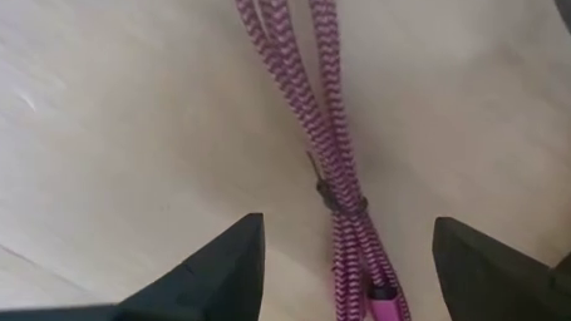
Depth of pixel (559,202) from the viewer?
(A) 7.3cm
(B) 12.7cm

B

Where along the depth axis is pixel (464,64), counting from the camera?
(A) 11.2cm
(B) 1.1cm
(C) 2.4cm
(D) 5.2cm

A

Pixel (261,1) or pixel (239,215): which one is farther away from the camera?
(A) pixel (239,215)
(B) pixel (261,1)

A

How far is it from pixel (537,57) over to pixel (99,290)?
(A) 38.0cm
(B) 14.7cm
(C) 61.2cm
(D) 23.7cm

B

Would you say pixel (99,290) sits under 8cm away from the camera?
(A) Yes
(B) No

B

